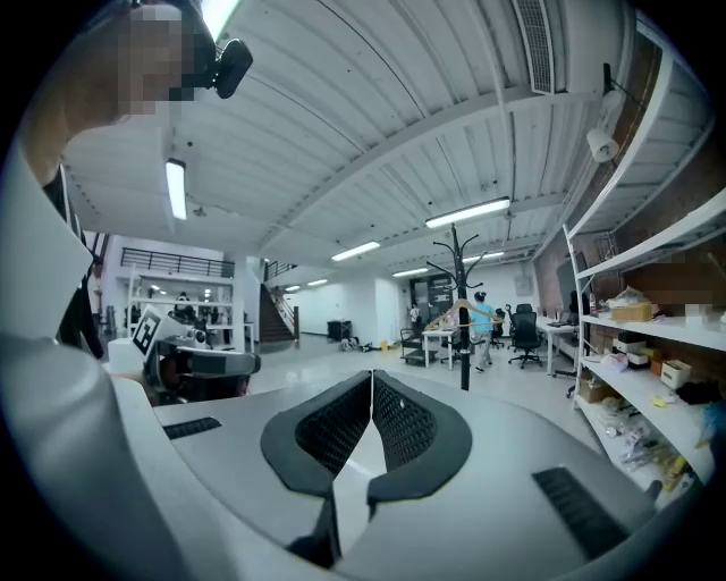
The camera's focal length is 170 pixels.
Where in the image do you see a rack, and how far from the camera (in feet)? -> (464, 342), 2.9 feet
